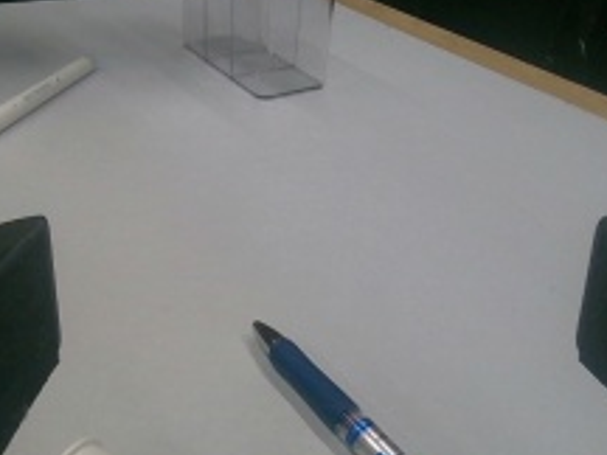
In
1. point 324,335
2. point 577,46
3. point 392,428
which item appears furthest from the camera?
point 577,46

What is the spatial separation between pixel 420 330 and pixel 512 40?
1.521 m

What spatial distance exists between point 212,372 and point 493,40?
1.574m

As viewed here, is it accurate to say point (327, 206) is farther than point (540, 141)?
No

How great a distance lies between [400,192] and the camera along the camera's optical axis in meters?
0.347

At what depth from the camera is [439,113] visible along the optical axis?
44.0 cm

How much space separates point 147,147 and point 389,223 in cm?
15.0

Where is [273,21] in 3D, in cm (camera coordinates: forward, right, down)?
(40.6, -2.0, -13.9)

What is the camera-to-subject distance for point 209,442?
204mm

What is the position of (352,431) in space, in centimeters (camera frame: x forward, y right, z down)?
(20.5, 1.6, 6.7)

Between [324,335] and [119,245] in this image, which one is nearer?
[324,335]

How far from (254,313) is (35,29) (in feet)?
1.287

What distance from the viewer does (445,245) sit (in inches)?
12.20

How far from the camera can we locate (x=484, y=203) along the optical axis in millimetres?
347

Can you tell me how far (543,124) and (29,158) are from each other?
0.341 metres

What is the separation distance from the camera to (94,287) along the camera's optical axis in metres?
0.258

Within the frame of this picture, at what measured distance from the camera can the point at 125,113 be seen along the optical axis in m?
0.395

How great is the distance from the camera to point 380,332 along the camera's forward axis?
0.837 ft

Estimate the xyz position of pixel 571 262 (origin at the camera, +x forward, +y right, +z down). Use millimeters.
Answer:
(309, 130, 17)

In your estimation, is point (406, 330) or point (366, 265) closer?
point (406, 330)

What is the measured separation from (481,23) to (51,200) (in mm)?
1503

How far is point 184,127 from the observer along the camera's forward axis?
38.6cm

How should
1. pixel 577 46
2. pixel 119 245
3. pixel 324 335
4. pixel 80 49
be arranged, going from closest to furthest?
pixel 324 335 → pixel 119 245 → pixel 80 49 → pixel 577 46
